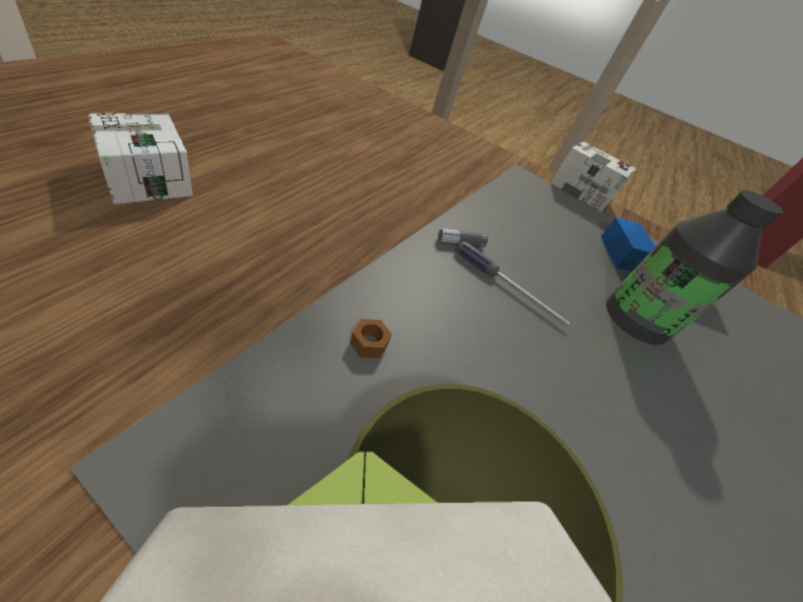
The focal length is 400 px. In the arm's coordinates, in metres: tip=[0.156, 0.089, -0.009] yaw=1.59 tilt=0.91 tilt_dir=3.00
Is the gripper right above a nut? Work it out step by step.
Nut: pixel (374, 331)
Where the gripper would land if lowered vertically: (350, 497)
Offset right in the picture: about 0.017 m
Offset up in the picture: about 0.127 m
Picture right, in the arm's axes = (cos(yaw), sin(yaw)) = (cos(1.59), sin(1.59)) = (-0.019, 1.000)
Picture up, in the arm's axes = (-sin(yaw), cos(yaw)) = (-1.000, -0.019)
Move = offset right * picture right + offset up * picture up = 0.017 * (-0.019, 1.000) + 0.127 * (-1.000, -0.019) = (-0.127, 0.015) m
New position = tip + move = (0.156, 0.089) + (-0.127, 0.015) = (0.029, 0.104) m
Length of the move = sqrt((-0.127)^2 + 0.015^2) = 0.128 m
Lined up (within 0.02 m)? 0.128 >= 0.02, so no
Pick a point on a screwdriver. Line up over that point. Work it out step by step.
Screwdriver: pixel (493, 271)
Where the gripper would land if lowered vertically: (350, 497)
Offset right in the picture: about 0.133 m
Offset up in the picture: about 0.215 m
Picture right, in the arm's axes = (cos(yaw), sin(yaw)) = (cos(1.59), sin(1.59)) = (-0.019, 1.000)
Picture up, in the arm's axes = (-sin(yaw), cos(yaw)) = (-1.000, -0.019)
Move = offset right * picture right + offset up * picture up = 0.133 * (-0.019, 1.000) + 0.215 * (-1.000, -0.019) = (-0.218, 0.129) m
New position = tip + move = (0.156, 0.089) + (-0.218, 0.129) = (-0.062, 0.218) m
Length of the move = sqrt((-0.218)^2 + 0.129^2) = 0.253 m
Lined up to begin with (within 0.02 m)? 0.253 >= 0.02, so no
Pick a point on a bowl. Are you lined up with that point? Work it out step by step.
Bowl: pixel (493, 463)
Where the gripper would land if lowered vertically: (350, 497)
Offset right in the picture: about 0.089 m
Offset up in the picture: about 0.028 m
Picture right, in the arm's axes = (cos(yaw), sin(yaw)) = (cos(1.59), sin(1.59)) = (-0.019, 1.000)
Picture up, in the arm's axes = (-sin(yaw), cos(yaw)) = (-1.000, -0.019)
Move = offset right * picture right + offset up * picture up = 0.089 * (-0.019, 1.000) + 0.028 * (-1.000, -0.019) = (-0.030, 0.088) m
New position = tip + move = (0.156, 0.089) + (-0.030, 0.088) = (0.126, 0.177) m
Length of the move = sqrt((-0.030)^2 + 0.088^2) = 0.093 m
Lined up (within 0.02 m)? 0.093 >= 0.02, so no
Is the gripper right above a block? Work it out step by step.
Block: pixel (626, 243)
Where the gripper would land if lowered vertically: (350, 497)
Offset right in the picture: about 0.300 m
Offset up in the picture: about 0.280 m
Picture right, in the arm's axes = (cos(yaw), sin(yaw)) = (cos(1.59), sin(1.59)) = (-0.019, 1.000)
Picture up, in the arm's axes = (-sin(yaw), cos(yaw)) = (-1.000, -0.019)
Move = offset right * picture right + offset up * picture up = 0.300 * (-0.019, 1.000) + 0.280 * (-1.000, -0.019) = (-0.286, 0.295) m
New position = tip + move = (0.156, 0.089) + (-0.286, 0.295) = (-0.130, 0.384) m
Length of the move = sqrt((-0.286)^2 + 0.295^2) = 0.411 m
Lined up (within 0.02 m)? 0.411 >= 0.02, so no
